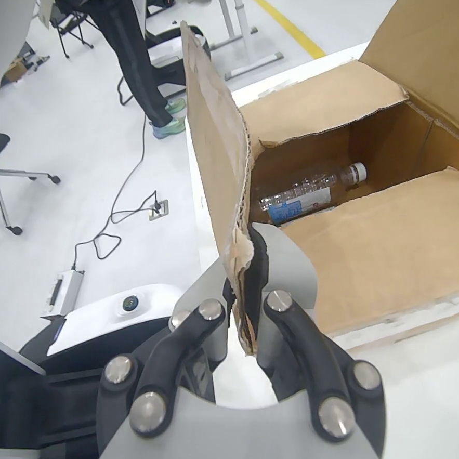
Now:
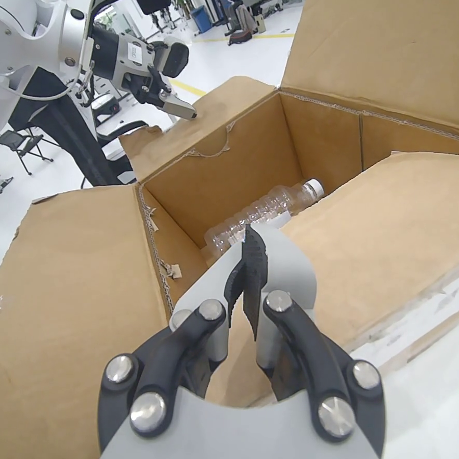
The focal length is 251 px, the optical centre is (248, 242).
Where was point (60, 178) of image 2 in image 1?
[97, 70]
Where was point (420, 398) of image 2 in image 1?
[400, 432]
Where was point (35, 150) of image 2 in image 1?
[76, 31]
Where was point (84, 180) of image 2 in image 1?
[123, 81]
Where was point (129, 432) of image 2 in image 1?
on the gripper
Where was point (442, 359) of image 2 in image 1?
[431, 409]
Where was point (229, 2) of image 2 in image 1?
out of view
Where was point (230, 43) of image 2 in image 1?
out of view
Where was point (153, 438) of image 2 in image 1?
on the gripper
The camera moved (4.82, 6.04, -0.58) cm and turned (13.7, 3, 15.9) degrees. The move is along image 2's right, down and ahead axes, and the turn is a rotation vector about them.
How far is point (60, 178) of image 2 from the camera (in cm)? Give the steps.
Match in image 1: (97, 70)
Lens distortion: too large to triangulate
Estimated depth ≈ 315.5 cm
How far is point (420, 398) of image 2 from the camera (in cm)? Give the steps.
Match in image 1: (400, 432)
Lens distortion: too large to triangulate
Estimated depth ≈ 20.5 cm
